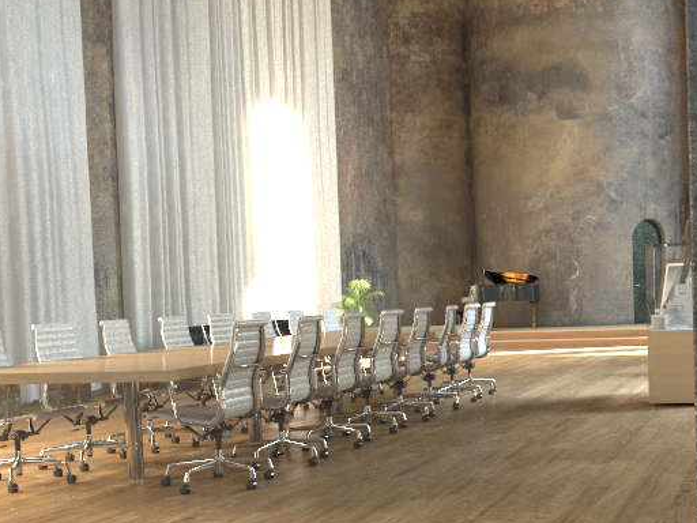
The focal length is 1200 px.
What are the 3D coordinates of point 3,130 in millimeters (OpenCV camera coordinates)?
(-3776, -1423, 13927)

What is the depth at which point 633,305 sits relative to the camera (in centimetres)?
2557

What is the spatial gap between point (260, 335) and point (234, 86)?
12384 mm

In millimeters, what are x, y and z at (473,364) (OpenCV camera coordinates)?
(1400, 1155, 13377)

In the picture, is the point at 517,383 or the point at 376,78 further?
the point at 376,78

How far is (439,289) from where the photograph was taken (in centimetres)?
2754

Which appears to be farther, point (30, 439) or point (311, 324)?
point (30, 439)

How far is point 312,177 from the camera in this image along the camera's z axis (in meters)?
22.3

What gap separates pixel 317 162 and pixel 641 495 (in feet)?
54.7

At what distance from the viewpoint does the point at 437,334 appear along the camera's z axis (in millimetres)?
12014

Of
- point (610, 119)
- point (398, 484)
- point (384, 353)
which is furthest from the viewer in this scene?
point (610, 119)

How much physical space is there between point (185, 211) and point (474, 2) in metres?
12.4

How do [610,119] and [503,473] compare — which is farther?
[610,119]

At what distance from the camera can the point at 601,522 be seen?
567cm

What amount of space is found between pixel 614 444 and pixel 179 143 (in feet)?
34.7

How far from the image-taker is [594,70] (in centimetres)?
2568

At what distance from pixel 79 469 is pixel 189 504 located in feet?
6.58

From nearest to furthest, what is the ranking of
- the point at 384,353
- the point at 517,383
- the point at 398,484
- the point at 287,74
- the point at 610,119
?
the point at 398,484
the point at 384,353
the point at 517,383
the point at 287,74
the point at 610,119

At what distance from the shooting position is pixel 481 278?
90.6 ft

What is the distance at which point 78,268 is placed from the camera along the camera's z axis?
49.6 feet

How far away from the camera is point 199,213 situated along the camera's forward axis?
1812 cm

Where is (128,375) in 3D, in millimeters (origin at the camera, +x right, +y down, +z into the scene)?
(-1247, 657, 6996)

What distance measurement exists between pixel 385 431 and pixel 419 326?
119 centimetres
